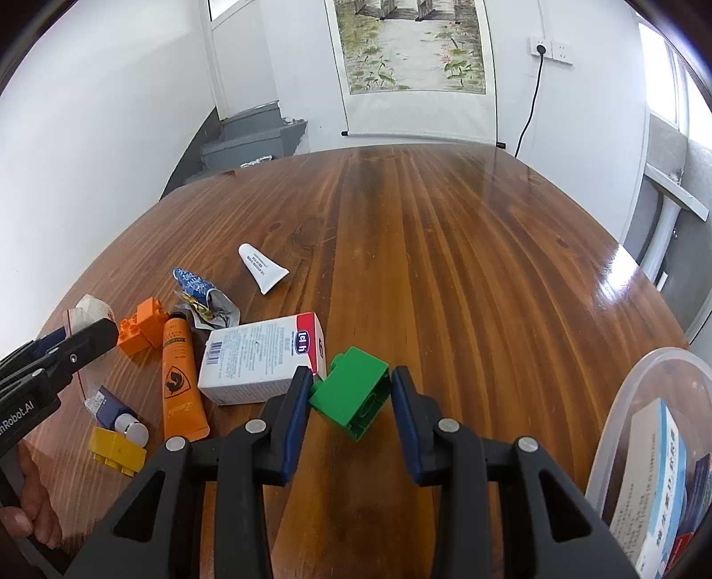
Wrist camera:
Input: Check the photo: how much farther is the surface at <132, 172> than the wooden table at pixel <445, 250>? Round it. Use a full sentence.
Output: The depth of the surface at <132, 172> exceeds that of the wooden table at pixel <445, 250> by 93 cm.
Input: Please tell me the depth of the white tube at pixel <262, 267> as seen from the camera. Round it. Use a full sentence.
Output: The range from the camera to the white tube at pixel <262, 267> is 24 cm.
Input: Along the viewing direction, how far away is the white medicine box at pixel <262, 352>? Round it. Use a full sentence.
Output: The camera depth at the white medicine box at pixel <262, 352> is 15 cm.
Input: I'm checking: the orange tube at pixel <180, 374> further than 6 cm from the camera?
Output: Yes
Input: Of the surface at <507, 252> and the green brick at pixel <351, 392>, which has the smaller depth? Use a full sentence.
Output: From the camera's viewpoint, the closer of the surface at <507, 252> and the green brick at pixel <351, 392> is the green brick at pixel <351, 392>.
